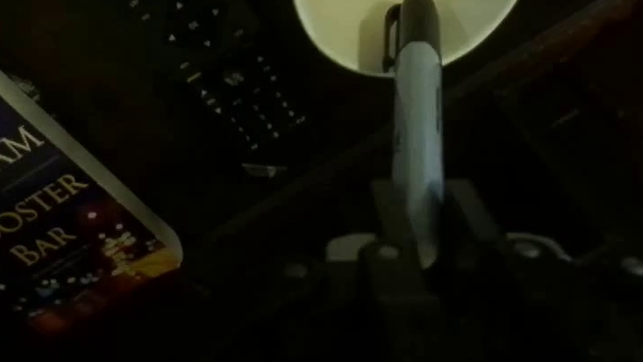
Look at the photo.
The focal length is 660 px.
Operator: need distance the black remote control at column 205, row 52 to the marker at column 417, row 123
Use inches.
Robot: 7.2
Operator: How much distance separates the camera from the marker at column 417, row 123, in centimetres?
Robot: 16.5
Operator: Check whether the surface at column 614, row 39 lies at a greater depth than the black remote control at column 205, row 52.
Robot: Yes.
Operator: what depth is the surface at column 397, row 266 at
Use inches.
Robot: 4.5
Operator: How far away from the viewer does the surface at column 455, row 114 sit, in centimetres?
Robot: 40.6
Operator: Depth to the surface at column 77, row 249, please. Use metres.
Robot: 0.384
